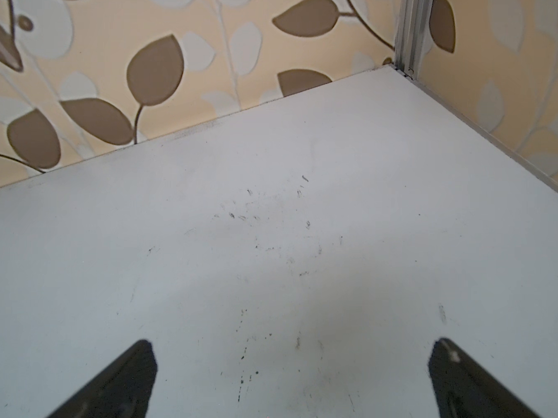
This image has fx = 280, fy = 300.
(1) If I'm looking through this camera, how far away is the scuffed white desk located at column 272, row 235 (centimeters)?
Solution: 30.1 centimeters
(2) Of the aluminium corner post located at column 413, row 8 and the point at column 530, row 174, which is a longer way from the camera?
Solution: the aluminium corner post located at column 413, row 8
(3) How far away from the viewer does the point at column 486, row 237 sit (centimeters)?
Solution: 25.0 centimeters
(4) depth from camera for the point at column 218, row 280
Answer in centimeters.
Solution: 28.1 centimeters
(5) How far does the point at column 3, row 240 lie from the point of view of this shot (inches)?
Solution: 15.2 inches
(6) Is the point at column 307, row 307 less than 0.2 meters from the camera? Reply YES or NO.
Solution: NO
